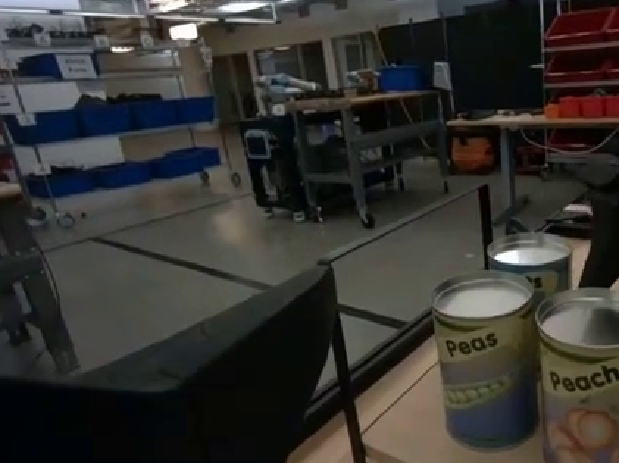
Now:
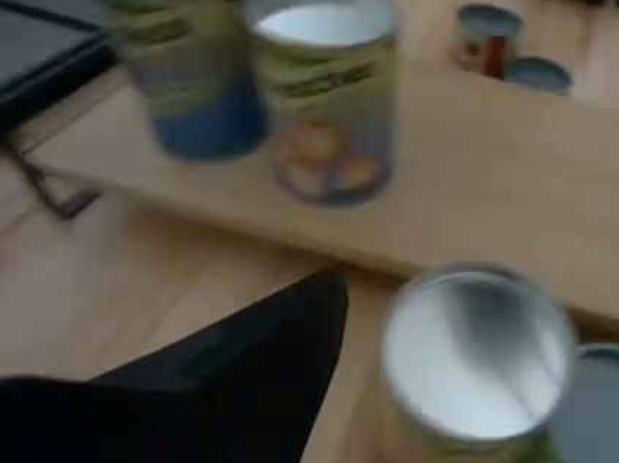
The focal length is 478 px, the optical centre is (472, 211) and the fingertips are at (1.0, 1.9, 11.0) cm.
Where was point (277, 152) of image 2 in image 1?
[549, 440]
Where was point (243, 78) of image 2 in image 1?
[527, 378]
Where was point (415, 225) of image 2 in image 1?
out of view
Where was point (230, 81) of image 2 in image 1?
[516, 381]
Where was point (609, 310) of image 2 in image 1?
out of view
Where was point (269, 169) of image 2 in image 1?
[541, 456]
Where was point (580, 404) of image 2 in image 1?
out of view
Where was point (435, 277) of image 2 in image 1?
out of view
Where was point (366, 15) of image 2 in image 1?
out of view
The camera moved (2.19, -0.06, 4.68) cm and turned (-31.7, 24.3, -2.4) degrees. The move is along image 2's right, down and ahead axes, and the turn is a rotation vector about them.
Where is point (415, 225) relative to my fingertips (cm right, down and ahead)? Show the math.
Match in image 1: out of view, so can't triangulate
Depth by eye: about 26.9 cm
Right of the camera = (x - centre x) * depth / focal length = (415 - 472) * 26.9 / 478 = -3.2 cm
Down from the camera = (y - centre y) * depth / focal length = (225 - 211) * 26.9 / 478 = 0.8 cm
Offset = (right, down, depth) - fingertips = (-3.2, 0.8, 26.9) - (1.0, 1.9, 11.0) = (-4.2, -1.1, 15.9) cm
Between the fingers? no
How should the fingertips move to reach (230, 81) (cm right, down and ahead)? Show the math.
Match in image 1: (516, 381)
Lens distortion: small
Without the rotation = (516, 381) rotated by (31.7, -24.3, 2.4) degrees = (302, 103)
Disparity in x = 302 - 230 = 72 px
Pixels from centre = 302 - 472 = -170 px
Depth = (focal length * move right - pixels from centre * move ahead) / disparity = (478 * 2.19 - (-170) * 4.68) / 72 = (1046.82 - (-795.6)) / 72 = 1842.42 / 72 = 25.6 cm
Right of the camera = (x - centre x) * depth / focal length = (230 - 472) * 25.6 / 478 = -13.0 cm
Down from the camera = (y - centre y) * depth / focal length = (81 - 211) * 25.6 / 478 = -7.0 cm
Offset = (right, down, depth) - fingertips = (-13.0, -7.0, 25.6) - (1.0, 1.9, 11.0) = (-14.0, -8.9, 14.6) cm
Between the fingers? no
